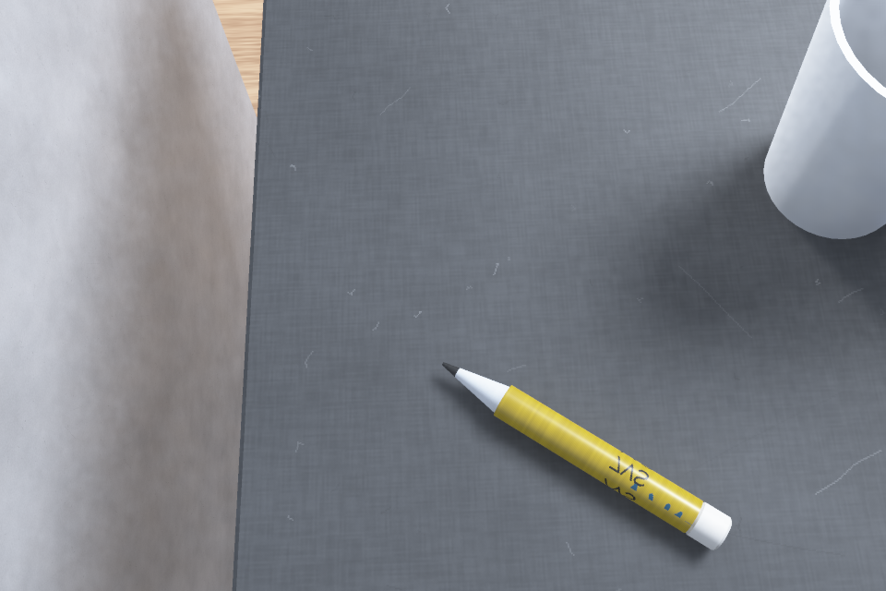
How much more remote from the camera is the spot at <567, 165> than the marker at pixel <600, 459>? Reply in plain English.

Approximately 0.061 m.

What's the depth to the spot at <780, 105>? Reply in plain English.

Approximately 0.385 m.

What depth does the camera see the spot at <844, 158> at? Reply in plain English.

Estimated at 0.304 m.

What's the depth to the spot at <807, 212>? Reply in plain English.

Maybe 0.349 m.

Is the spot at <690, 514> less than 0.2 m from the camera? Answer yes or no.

no

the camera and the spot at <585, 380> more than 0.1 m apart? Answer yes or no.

yes

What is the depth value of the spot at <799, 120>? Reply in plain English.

Maybe 0.318 m.

